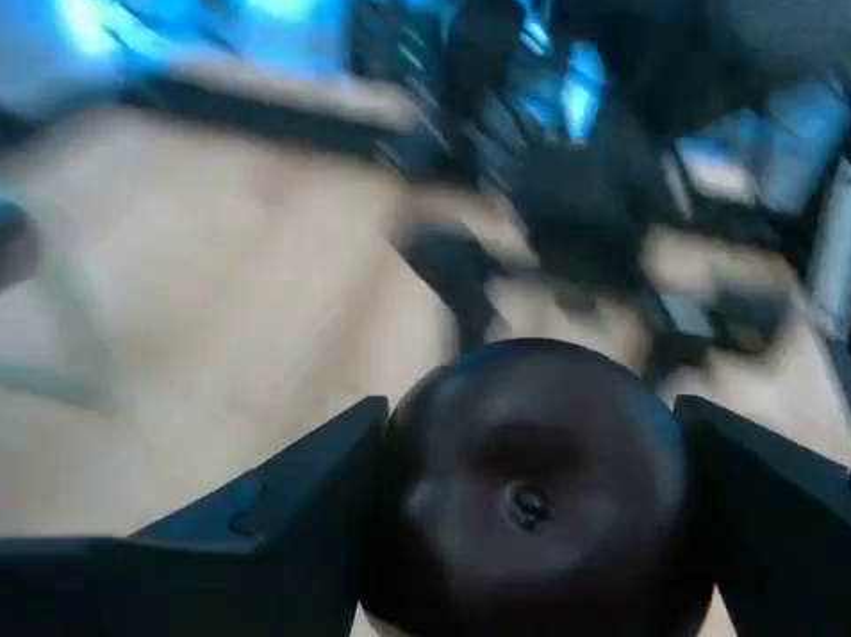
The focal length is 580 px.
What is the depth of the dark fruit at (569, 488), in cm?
8.6
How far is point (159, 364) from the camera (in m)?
0.367
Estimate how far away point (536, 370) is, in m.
0.093
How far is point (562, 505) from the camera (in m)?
0.080
